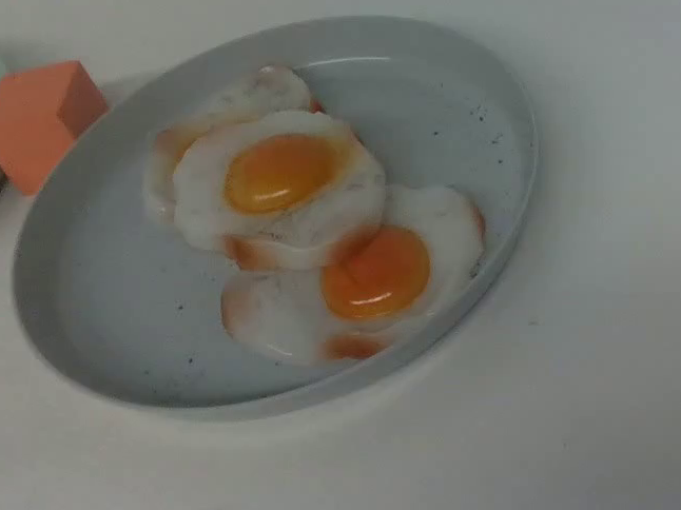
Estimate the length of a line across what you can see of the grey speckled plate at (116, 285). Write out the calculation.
True span ≈ 18.5 cm
Edges: (18, 310), (535, 132)
Apparent span = √((535 - 18)² + (310 - 132)²) = 547 px
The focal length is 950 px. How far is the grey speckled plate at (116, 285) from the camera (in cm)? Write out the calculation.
Depth = focal length × true span / apparent span = 950 × 18.5 / 547 = 32.1 cm
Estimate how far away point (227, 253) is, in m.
0.319
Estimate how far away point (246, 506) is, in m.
0.271
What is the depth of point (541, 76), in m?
0.380
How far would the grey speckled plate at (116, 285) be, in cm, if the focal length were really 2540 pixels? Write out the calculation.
Depth = focal length × true span / apparent span = 2540 × 18.5 / 547 = 85.9 cm
